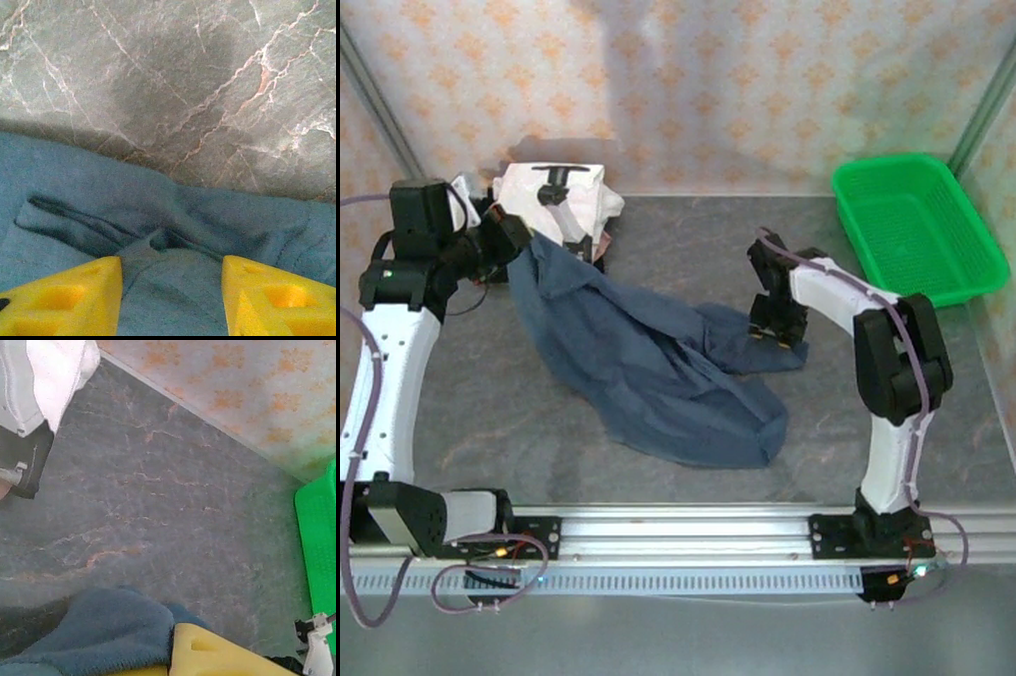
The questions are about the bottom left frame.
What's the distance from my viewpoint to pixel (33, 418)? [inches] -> 13.1 in.
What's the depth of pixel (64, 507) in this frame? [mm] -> 443 mm.
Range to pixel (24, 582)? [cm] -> 39.4 cm.
